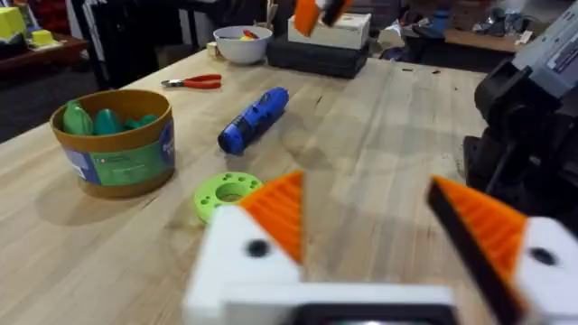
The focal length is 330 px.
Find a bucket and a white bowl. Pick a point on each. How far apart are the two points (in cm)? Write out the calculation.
Bucket: pixel (123, 162), depth ≈ 38.9 cm
White bowl: pixel (244, 52), depth ≈ 82.6 cm
Gap in the image plane ≈ 29.3 cm
Depth gap = 82.6 - 38.9 = 43.7 cm
Straight-line distance = sqrt(gap in the image plane^2 + depth gap^2) = sqrt(29.3^2 + 43.7^2) = 52.6 cm
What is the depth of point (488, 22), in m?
1.75
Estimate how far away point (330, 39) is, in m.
0.80
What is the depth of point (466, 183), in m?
0.46
